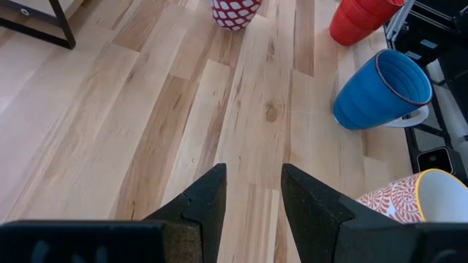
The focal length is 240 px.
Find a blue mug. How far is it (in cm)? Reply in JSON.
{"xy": [381, 89], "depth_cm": 28.9}
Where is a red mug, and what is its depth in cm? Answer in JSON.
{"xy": [360, 20], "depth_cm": 41.3}
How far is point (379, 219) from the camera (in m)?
0.06
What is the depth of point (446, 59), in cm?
231.1
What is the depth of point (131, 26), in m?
0.33
